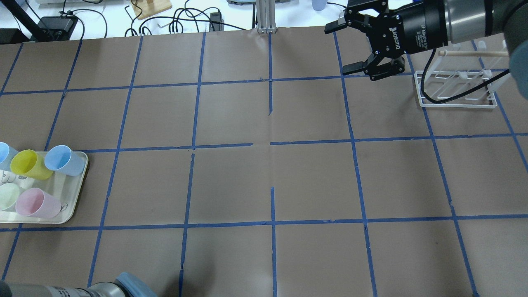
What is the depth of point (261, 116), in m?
0.926
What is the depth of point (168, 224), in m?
0.800
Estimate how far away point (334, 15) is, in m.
1.196
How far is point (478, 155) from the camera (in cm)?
83.4
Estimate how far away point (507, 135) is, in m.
0.859
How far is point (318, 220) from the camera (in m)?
0.784
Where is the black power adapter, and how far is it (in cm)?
(216, 23), 118.1 cm
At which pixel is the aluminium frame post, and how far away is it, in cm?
(265, 9), 97.1 cm
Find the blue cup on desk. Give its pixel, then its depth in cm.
(317, 5), 118.7 cm
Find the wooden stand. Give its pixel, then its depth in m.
(142, 9), 1.253 m
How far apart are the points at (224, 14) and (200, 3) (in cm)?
13.9
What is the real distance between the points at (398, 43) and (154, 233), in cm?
73.6
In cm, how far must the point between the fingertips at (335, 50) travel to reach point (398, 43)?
10.4
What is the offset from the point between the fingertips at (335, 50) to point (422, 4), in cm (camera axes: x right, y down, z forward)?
9.8, -3.0, -10.7
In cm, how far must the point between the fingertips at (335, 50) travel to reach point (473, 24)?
20.2
